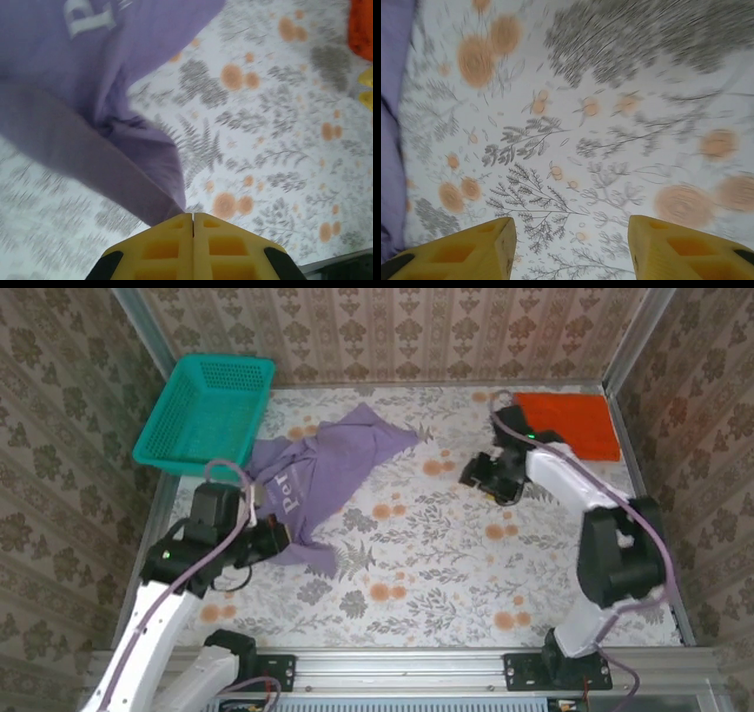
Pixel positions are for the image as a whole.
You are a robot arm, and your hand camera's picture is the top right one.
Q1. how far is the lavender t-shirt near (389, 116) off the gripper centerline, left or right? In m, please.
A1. Left by 0.225 m.

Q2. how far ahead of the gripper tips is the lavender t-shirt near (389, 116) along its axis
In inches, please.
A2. 7.9 in.

